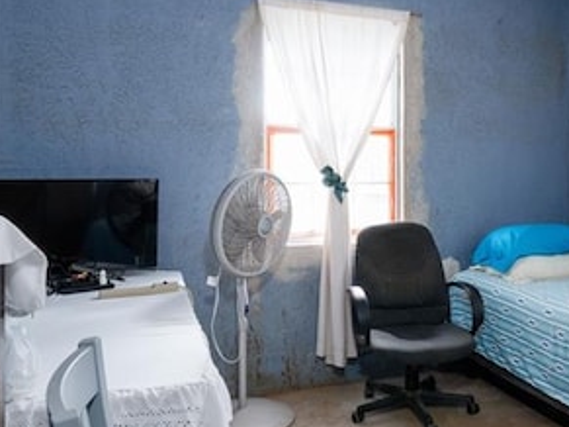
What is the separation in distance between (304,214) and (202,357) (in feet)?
6.04

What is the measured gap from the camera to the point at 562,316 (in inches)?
97.6

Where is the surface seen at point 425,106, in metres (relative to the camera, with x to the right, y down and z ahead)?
(0.94, -0.70, 3.51)

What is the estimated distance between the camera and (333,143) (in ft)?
11.0

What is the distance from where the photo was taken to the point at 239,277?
2.98m

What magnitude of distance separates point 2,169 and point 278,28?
1582 millimetres

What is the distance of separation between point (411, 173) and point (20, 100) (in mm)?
2167

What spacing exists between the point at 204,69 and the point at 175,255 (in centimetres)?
105

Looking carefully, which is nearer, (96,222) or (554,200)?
(96,222)

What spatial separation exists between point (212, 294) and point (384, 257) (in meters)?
1.00

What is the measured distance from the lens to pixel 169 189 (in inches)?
127

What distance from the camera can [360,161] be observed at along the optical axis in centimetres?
358

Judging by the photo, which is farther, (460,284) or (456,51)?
(456,51)

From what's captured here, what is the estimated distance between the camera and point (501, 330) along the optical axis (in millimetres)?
2942

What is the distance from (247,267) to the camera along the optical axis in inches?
115

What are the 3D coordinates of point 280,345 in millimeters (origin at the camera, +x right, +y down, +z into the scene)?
(10, 785, 3425)

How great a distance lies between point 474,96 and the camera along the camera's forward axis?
358 centimetres

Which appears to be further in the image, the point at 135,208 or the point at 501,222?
the point at 501,222

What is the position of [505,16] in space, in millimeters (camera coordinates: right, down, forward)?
(1551, -1387, 3601)

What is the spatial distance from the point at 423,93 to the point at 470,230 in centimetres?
99

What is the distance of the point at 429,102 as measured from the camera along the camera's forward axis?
11.5 feet
